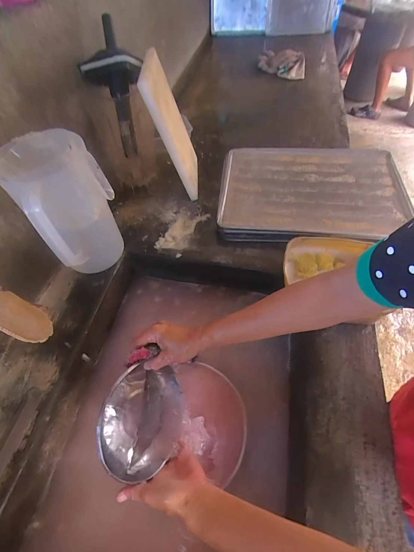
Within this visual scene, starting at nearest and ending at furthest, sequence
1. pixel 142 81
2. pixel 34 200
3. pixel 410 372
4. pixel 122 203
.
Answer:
pixel 34 200
pixel 142 81
pixel 122 203
pixel 410 372

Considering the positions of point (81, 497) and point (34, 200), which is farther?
point (81, 497)

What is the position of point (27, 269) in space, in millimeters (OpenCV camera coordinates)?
(-368, -13, 563)

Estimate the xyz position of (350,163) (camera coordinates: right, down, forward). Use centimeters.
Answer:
(40.2, -31.3, 76.4)

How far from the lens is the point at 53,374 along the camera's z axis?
19.94 inches

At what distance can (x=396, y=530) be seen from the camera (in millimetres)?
365

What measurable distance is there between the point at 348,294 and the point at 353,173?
0.533 m

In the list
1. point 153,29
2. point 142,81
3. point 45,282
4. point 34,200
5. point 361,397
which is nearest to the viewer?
point 34,200

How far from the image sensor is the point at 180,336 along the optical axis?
411 mm

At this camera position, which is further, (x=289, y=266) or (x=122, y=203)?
(x=122, y=203)

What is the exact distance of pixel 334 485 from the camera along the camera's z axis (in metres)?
0.395

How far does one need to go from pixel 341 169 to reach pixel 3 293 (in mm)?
817

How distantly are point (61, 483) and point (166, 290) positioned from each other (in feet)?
1.412

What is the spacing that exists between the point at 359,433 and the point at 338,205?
1.647ft

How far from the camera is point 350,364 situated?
1.607 ft

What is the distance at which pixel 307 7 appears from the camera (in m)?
1.450

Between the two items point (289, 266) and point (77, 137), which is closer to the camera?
point (77, 137)

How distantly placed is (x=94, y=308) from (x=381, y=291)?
1.702ft

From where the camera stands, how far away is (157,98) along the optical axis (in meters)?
0.591

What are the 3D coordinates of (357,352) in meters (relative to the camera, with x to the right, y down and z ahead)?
(0.276, 0.140, 0.503)

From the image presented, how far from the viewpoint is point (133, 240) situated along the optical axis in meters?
0.686

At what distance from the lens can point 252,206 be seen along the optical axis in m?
0.686

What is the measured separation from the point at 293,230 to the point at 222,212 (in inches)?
6.86
